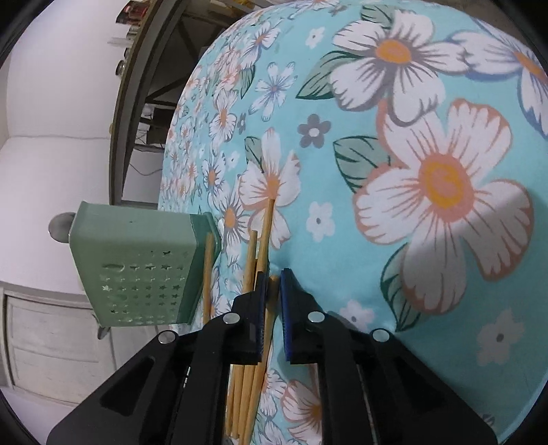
Input: Tell me the distance from the viewpoint to the spot at pixel (176,124).
Output: 38.8 centimeters
Input: What is the Euclidean distance between the spot at pixel (206,228) and the spot at pixel (259,254)?
Output: 10.1 centimeters
Input: Give a pixel on the holder, and its distance along the optical axis in centimeters.
Output: (137,267), 16.8 centimeters
